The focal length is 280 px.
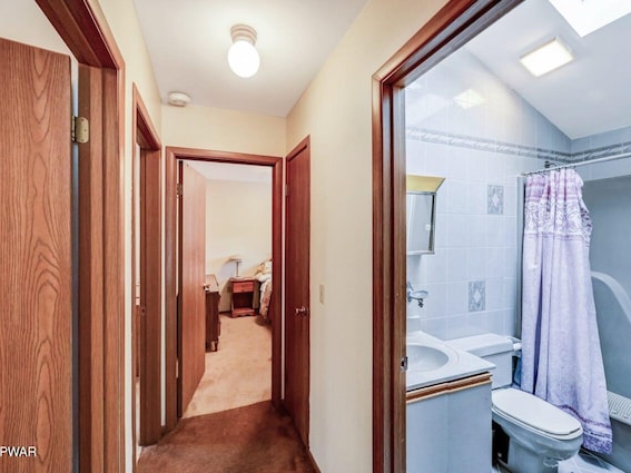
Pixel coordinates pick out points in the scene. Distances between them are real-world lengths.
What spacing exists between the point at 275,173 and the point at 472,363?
190 cm

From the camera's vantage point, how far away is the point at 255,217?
555 cm

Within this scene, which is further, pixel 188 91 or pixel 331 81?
pixel 188 91

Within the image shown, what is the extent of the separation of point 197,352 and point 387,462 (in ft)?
6.50

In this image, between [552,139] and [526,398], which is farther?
[552,139]

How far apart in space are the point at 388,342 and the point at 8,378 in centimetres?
120

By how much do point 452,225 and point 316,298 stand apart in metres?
1.08

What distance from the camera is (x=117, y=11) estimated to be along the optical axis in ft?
3.32

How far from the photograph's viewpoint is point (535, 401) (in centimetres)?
184

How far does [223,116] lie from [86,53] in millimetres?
1390

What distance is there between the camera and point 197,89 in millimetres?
1928

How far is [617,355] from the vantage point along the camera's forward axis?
209cm

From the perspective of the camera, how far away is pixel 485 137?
211 cm

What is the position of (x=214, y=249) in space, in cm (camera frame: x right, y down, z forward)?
(-189, 25, 520)

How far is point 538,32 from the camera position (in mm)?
1822

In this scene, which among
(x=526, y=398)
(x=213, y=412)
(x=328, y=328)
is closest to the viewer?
(x=328, y=328)

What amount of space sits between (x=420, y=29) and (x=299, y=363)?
196 cm

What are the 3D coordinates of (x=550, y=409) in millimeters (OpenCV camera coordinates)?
(1446, 1064, 1761)

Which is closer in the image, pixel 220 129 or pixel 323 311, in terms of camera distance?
pixel 323 311

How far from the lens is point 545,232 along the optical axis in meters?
2.15

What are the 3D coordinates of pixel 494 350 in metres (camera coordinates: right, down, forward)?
(1.20, 0.76, 1.91)

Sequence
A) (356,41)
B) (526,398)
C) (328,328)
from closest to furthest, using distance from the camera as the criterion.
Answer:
(356,41), (328,328), (526,398)

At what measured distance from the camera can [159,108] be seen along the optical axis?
1.99 meters
